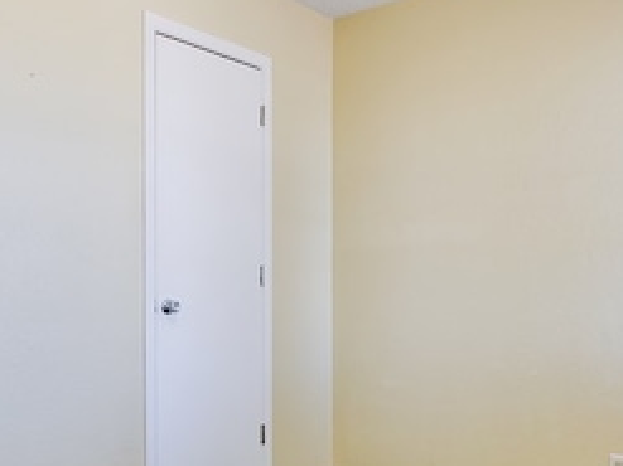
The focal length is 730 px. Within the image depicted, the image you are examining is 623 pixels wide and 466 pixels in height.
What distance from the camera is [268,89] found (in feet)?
12.5

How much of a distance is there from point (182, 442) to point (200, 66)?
174 cm

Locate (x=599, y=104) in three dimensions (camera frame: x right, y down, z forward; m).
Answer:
(1.25, -0.55, 3.23)

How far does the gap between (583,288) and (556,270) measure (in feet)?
0.49

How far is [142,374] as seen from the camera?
3.10 meters

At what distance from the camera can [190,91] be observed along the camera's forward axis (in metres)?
3.42

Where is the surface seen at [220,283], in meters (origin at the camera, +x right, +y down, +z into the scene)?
(-0.44, 0.26, 3.52)

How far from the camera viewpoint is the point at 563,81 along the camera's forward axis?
3.34 meters

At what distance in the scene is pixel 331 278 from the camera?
4130 mm

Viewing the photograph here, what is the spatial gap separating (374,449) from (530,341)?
109 cm

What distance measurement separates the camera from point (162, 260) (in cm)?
324

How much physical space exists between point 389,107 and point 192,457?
6.81ft

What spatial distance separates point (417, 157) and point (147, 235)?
1485mm

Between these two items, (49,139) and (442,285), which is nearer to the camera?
(49,139)

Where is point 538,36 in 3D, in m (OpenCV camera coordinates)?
(1.04, -0.88, 3.44)

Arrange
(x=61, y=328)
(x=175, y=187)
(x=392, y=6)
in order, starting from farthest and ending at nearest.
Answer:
(x=392, y=6), (x=175, y=187), (x=61, y=328)

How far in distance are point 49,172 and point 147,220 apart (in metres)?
0.48

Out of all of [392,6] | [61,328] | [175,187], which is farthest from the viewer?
[392,6]

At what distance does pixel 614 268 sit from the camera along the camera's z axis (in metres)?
3.13

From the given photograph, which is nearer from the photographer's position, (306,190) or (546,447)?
(546,447)

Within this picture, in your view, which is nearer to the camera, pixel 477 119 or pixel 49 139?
pixel 49 139

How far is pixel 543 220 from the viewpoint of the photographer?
11.0ft

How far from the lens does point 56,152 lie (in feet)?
9.37
